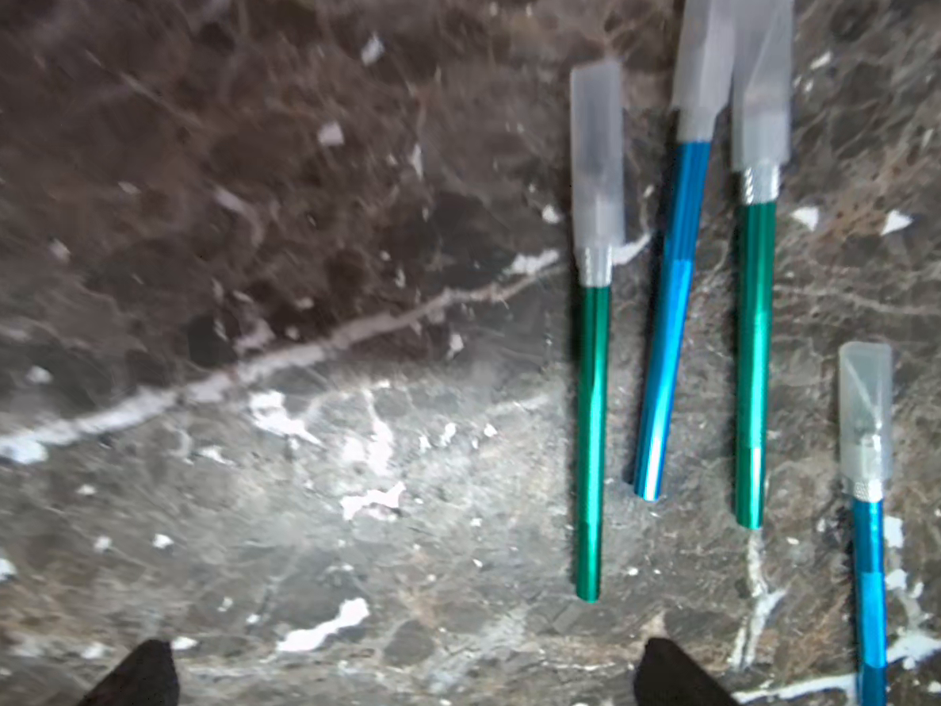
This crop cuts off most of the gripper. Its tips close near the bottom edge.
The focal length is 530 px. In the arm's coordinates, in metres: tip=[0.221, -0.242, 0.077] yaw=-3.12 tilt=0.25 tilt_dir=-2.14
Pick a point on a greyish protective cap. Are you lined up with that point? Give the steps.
Greyish protective cap: pixel (598, 151)
Going straight down, the gripper lands at: (371, 489)
Error right in the image: about 0.056 m
Error up in the image: about 0.087 m
Image right, in the arm's axes = (cos(yaw), sin(yaw)) = (cos(-3.12), sin(-3.12)) = (-1.000, -0.022)
Image up, in the arm's axes = (-sin(yaw), cos(yaw)) = (0.022, -1.000)
Move = error right * image right + error up * image up = 0.056 * (-1.000, -0.022) + 0.087 * (0.022, -1.000) = (-0.054, -0.088) m
Goal = tip + move = (0.221, -0.242) + (-0.054, -0.088) = (0.167, -0.330) m
Length of the move = sqrt((-0.054)^2 + (-0.088)^2) = 0.103 m
Lined up (within 0.02 m)? 0.103 >= 0.02, so no
